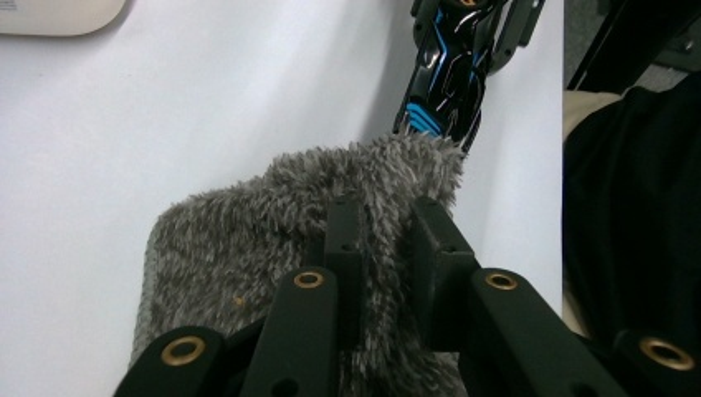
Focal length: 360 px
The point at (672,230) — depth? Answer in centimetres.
Around 22.9 cm.
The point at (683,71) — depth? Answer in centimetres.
Around 107.8 cm.
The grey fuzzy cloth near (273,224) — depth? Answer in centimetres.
Around 10.9 cm.
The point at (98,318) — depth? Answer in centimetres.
Around 15.9 cm.
